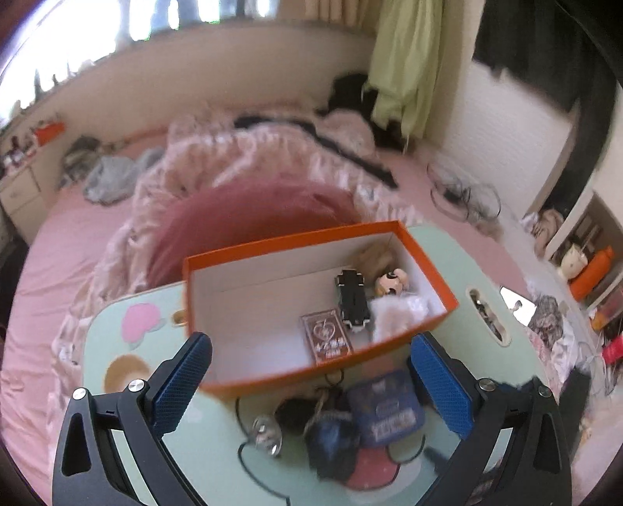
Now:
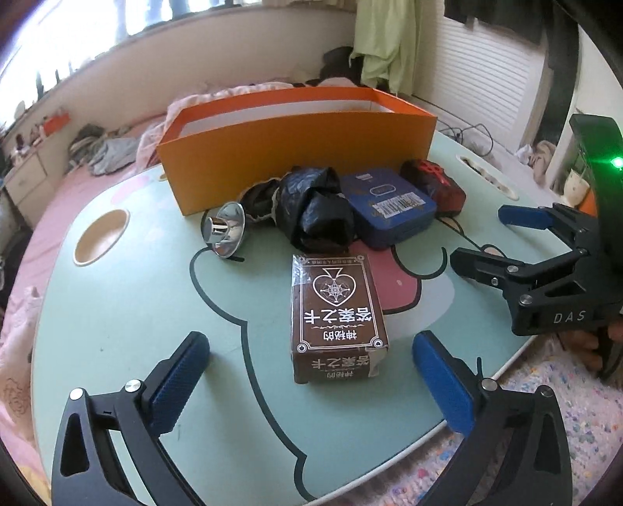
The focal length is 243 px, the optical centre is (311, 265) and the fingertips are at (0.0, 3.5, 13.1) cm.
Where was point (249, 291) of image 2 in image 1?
[287, 477]
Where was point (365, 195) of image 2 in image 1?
[370, 415]
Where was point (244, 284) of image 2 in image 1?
[283, 471]
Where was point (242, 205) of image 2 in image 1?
[279, 423]
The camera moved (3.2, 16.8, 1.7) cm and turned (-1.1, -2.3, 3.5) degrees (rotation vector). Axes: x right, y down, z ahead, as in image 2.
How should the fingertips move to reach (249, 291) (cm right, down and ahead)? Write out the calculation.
Same point in image 1: (287, 477)
Lens distortion: too large to triangulate
Estimated depth ≈ 13.5 cm
Right of the camera = (x - centre x) × depth / focal length = (249 - 311) × 13.5 / 243 = -3.4 cm
Down from the camera = (y - centre y) × depth / focal length = (291 - 265) × 13.5 / 243 = 1.4 cm
From the fingertips = (right, down, depth) - fingertips = (-3.4, 1.4, 13.5) - (0.0, 3.5, 13.1) = (-3.4, -2.1, 0.4) cm
Between the fingers? maybe
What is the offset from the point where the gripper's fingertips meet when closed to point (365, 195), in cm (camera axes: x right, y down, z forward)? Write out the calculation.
Same point in image 1: (370, 415)
Lens distortion: too large to triangulate
Estimated depth ≈ 15.6 cm
Right of the camera ≈ 3.6 cm
Down from the camera ≈ -4.7 cm
From the fingertips = (right, down, depth) - fingertips = (3.6, -4.7, 15.6) - (0.0, 3.5, 13.1) = (3.6, -8.2, 2.5) cm
Between the fingers? no
